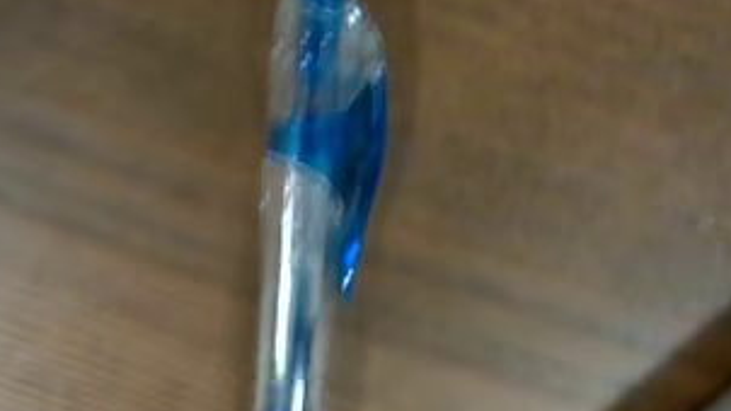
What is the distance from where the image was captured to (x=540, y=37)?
0.114 meters

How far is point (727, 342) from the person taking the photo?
0.126 metres

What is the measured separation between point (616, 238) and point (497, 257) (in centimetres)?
1.8

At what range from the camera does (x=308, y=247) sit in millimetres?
118

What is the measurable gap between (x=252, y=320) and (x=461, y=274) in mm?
34

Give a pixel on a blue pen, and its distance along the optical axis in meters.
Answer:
[306, 259], 0.118 meters

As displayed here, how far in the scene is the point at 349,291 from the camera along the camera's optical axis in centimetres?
12.3

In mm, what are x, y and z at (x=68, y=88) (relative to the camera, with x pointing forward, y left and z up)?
(116, 45, 18)

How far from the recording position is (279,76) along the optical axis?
4.46 inches

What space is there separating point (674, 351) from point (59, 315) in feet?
0.325

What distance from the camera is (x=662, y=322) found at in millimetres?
125

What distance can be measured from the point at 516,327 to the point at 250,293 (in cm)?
4.2

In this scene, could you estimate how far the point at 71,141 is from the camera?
11.8cm

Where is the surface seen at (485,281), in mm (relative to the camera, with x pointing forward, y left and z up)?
(124, -18, -12)

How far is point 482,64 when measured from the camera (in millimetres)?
115
